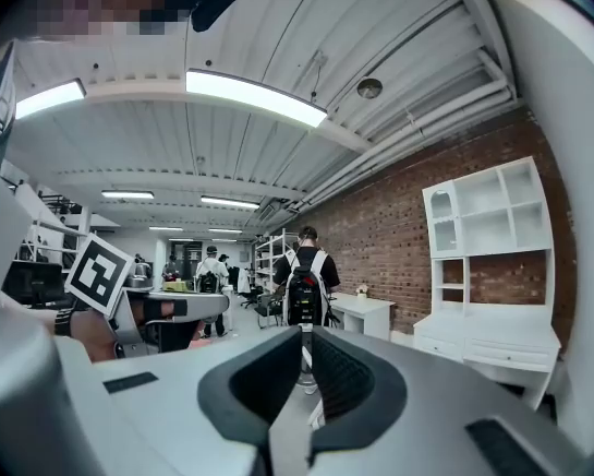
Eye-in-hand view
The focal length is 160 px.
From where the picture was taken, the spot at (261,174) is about 2.929 meters away.
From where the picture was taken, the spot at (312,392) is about 1.159 meters away.
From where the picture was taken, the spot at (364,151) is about 1.965 meters away.
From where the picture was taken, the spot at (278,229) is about 5.008 meters away.
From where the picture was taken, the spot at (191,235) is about 4.790 meters away.
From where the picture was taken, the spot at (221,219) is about 4.821 meters away.
